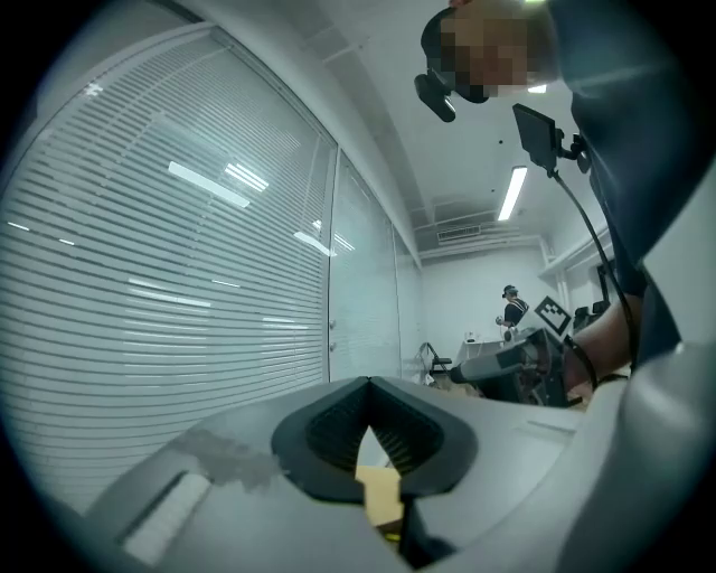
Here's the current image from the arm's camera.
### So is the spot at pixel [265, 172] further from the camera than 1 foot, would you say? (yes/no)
Yes

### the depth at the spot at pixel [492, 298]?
10.4 feet

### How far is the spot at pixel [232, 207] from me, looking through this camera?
1.4 feet

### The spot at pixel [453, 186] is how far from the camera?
8.3 feet

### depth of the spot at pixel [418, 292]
10.3 feet

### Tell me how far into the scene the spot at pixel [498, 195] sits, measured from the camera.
8.3 feet

